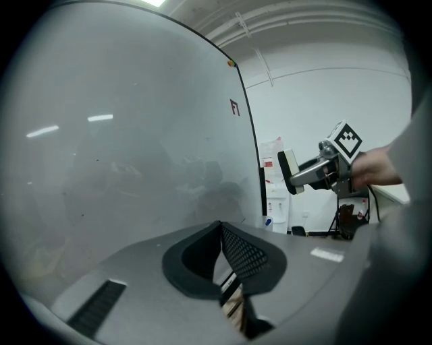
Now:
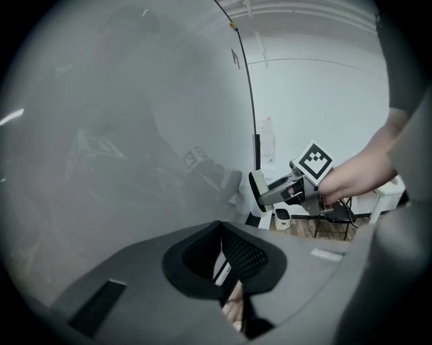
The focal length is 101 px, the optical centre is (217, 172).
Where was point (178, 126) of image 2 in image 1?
[190, 205]
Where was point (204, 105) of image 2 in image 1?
[205, 182]
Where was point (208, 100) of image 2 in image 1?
[208, 176]
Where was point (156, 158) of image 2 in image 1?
[181, 224]
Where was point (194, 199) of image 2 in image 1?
hidden
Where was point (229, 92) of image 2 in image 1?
[226, 154]
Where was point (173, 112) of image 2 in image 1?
[187, 199]
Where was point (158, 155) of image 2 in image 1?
[182, 223]
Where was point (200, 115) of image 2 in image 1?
[203, 191]
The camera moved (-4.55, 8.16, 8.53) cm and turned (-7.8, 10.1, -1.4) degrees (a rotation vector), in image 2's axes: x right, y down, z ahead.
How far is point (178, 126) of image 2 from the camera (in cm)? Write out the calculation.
In image 1: (190, 205)
Lens distortion: small
Without the rotation = (190, 205) rotated by (7.8, -10.1, 1.4) degrees = (170, 191)
Shift in y = 191 - 126 = 65 px
Pixels from centre = 191 - 172 = 19 px
Depth = (focal length * move down - pixels from centre * move ahead) / shift = (101 * 8.16 - 19 * 8.53) / 65 = (824.16 - 162.07) / 65 = 662.09 / 65 = 10.2 cm
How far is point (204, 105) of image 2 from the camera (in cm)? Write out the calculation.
In image 1: (205, 182)
Lens distortion: too large to triangulate
Estimated depth: about 12.2 cm
